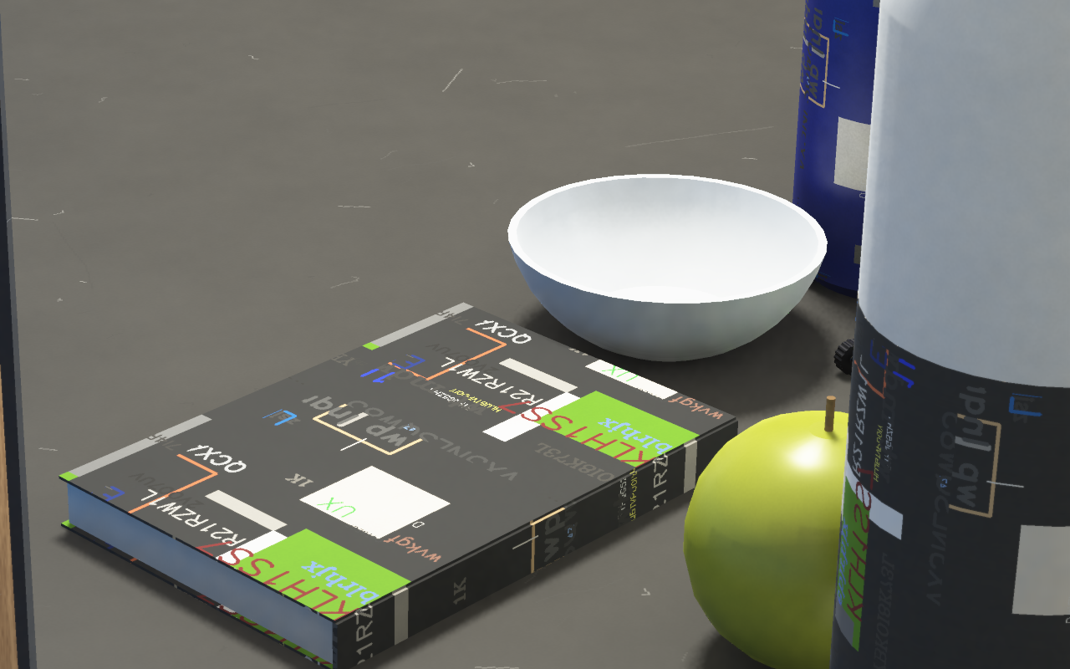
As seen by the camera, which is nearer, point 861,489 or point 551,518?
point 861,489

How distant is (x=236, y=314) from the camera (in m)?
1.091

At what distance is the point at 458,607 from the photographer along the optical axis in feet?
2.982

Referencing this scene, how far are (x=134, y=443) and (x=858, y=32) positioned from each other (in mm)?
296

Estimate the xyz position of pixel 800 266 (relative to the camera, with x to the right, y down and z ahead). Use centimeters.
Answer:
(9.4, -2.4, 108.2)

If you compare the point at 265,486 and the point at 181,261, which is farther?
the point at 181,261

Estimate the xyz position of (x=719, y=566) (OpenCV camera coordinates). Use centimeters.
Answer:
(5.1, 6.5, 85.5)

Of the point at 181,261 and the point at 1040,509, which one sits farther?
the point at 181,261

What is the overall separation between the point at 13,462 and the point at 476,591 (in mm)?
1113

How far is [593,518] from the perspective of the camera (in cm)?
94.6

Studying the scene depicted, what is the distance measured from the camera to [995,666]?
2.424ft

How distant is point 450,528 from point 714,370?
0.172 metres

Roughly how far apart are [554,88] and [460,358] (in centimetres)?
30.1

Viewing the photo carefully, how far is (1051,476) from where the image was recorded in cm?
71.5

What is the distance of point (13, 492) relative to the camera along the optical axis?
6.525 ft

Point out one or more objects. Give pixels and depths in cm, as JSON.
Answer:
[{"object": "bowl", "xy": [666, 261], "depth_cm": 111.7}]

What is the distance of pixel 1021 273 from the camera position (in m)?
0.695

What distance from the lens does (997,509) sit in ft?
2.365
